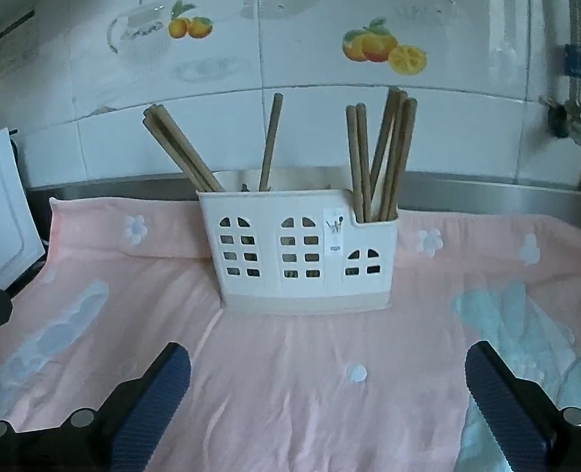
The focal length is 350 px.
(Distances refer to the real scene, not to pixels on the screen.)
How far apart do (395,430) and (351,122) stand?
0.771 feet

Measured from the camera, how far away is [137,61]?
1.361 ft

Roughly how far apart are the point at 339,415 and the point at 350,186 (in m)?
0.228

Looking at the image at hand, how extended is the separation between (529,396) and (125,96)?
1.789ft

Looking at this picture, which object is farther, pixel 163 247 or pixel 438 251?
pixel 163 247

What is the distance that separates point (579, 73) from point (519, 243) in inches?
9.49

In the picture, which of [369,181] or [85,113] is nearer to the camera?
[369,181]

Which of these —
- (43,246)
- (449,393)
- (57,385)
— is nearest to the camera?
(449,393)

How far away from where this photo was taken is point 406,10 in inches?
12.78

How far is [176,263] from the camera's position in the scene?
1.569 feet

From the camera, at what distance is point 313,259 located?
0.340 metres

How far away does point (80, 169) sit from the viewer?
0.522 meters

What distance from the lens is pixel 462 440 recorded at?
214mm

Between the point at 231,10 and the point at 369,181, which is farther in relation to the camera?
the point at 231,10

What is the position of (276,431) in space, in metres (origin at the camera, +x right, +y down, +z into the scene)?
(-0.014, 0.156, 0.249)

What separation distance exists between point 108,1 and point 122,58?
9.9 centimetres

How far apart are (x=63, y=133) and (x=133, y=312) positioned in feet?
1.161

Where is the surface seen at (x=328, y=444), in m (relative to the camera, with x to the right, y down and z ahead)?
(0.026, 0.161, 0.233)

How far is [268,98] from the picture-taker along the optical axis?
1.352 ft

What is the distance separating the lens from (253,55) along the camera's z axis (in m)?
0.388

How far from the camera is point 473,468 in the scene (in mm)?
188

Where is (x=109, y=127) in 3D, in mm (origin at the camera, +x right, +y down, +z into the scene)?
(-286, -170, 473)

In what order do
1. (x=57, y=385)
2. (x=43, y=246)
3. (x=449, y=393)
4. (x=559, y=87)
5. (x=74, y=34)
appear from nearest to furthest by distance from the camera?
(x=449, y=393)
(x=57, y=385)
(x=559, y=87)
(x=74, y=34)
(x=43, y=246)
